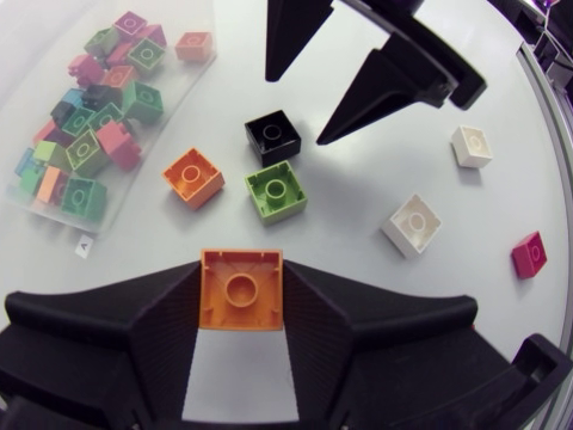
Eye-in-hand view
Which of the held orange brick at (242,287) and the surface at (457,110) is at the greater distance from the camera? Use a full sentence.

Given the held orange brick at (242,287) and the surface at (457,110), the farther one from the lens is the surface at (457,110).

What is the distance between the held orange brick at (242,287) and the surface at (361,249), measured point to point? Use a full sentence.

The Euclidean distance from the held orange brick at (242,287) to the surface at (361,249) measures 10.9 centimeters.

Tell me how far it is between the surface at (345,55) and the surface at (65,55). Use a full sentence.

The distance separating the surface at (345,55) and the surface at (65,55) is roughly 26.2 centimeters.

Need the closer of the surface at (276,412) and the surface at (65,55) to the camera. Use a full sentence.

Between the surface at (276,412) and the surface at (65,55), the one closer to the camera is the surface at (65,55).

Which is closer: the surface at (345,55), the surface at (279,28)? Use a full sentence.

Of the surface at (345,55) and the surface at (279,28), the camera is closer to the surface at (279,28).

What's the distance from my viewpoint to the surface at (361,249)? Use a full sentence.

From where the picture was taken, the surface at (361,249) is about 18.5 centimeters away.

